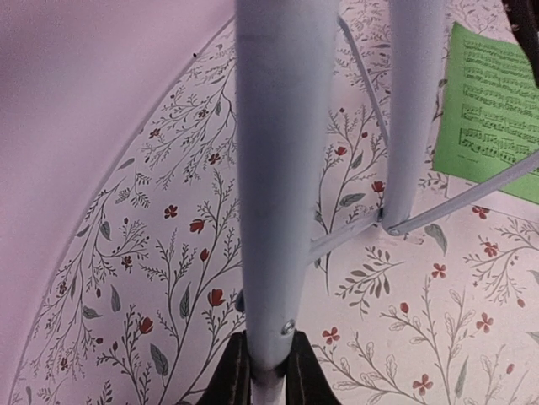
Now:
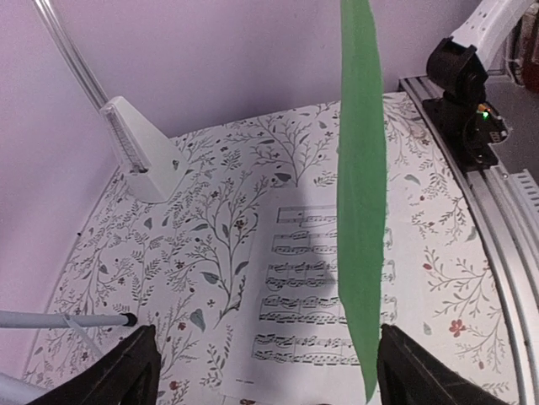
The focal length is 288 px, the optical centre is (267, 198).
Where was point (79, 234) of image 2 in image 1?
[197, 53]
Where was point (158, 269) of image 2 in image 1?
[335, 72]
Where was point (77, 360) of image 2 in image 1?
[200, 165]
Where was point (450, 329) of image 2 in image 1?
out of view
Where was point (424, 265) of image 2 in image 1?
out of view
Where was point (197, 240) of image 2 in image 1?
[382, 54]
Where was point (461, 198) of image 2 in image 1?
out of view
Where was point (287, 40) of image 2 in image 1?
out of view
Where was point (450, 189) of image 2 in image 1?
out of view
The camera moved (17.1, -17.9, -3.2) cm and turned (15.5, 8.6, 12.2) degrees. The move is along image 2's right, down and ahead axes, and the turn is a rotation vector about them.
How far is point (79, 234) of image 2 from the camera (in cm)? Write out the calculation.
Match in image 1: (197, 53)
Lens distortion: too large to triangulate
Estimated depth ~ 55.1 cm
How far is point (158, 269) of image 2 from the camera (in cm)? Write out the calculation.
Match in image 1: (335, 72)
Lens distortion: too large to triangulate
Estimated depth ~ 40.3 cm
